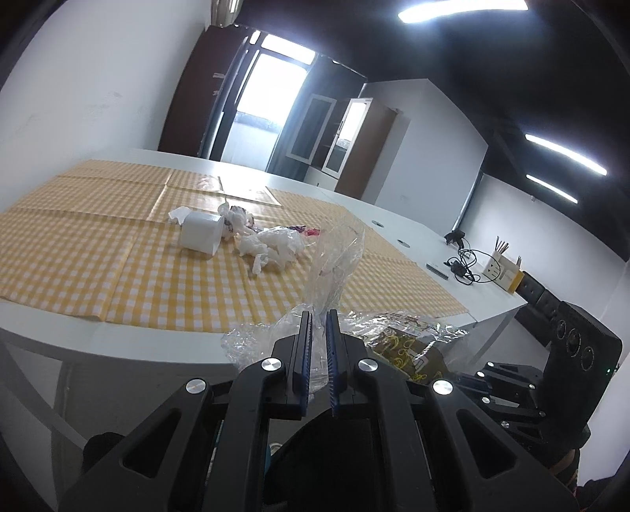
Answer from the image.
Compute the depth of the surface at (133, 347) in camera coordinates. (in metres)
I'd estimate 0.18 m.

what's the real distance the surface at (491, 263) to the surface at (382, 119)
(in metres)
~2.18 m

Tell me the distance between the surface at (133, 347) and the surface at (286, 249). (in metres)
Around 0.29 m, point to point.

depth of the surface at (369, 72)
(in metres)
I'd say 2.87 m.

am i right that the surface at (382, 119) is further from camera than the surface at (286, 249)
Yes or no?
yes

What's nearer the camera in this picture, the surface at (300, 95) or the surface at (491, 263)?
The surface at (491, 263) is closer.

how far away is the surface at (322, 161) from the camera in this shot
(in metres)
Looks like 3.11 m.

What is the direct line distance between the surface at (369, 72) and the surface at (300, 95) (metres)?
About 1.17 m.

